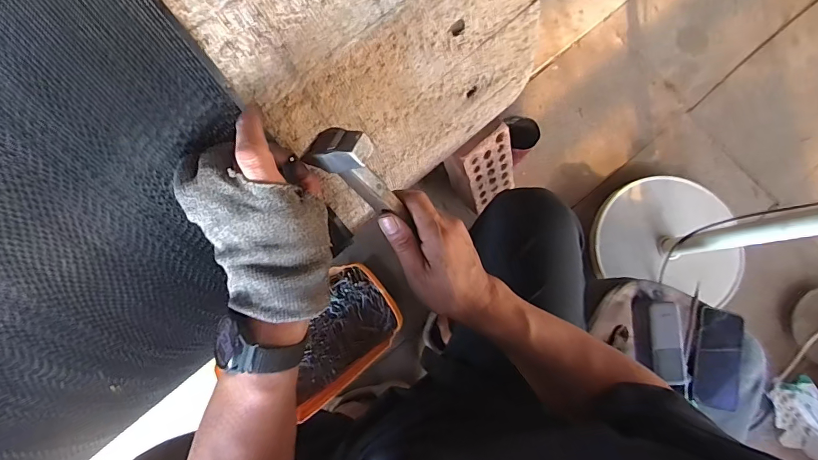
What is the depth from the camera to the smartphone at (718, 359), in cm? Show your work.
Opposite edges: (725, 311), (713, 408)
Real size across the line of sight: about 16.6 cm
Size in pixels = sqrt((725 - 713)^2 + (408 - 311)^2) = 98 px
Focal length: about 420 px
Depth = focal length * real size / size in pixels = 420 * 16.6 / 98 = 71.1 cm
